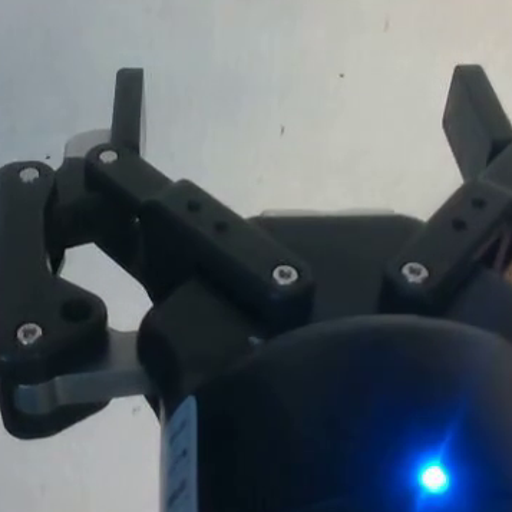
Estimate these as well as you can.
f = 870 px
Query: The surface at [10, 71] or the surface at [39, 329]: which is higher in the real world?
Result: The surface at [39, 329] is higher.
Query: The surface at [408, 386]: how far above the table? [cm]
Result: It's 26.0 centimeters up.
